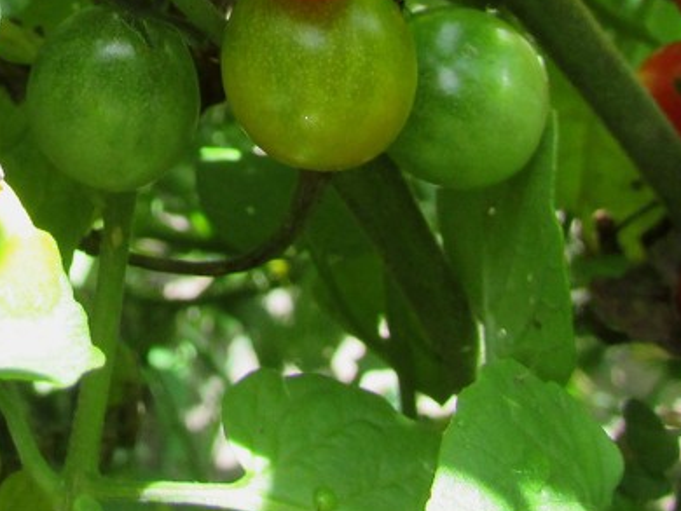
**how far away is the green stem seen at (x=103, y=340) from the camera in this shot
(a) 28.5 cm (b) 59.2 cm**
(a) 28.5 cm

